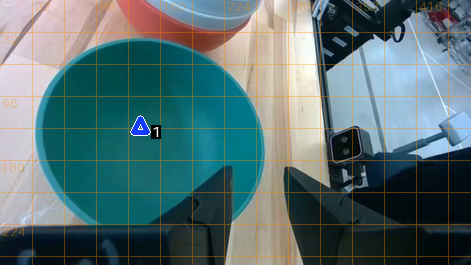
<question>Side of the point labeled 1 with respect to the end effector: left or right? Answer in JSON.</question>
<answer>{"value": "left"}</answer>
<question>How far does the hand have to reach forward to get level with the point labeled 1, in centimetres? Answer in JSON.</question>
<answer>{"value_cm": 10.9}</answer>
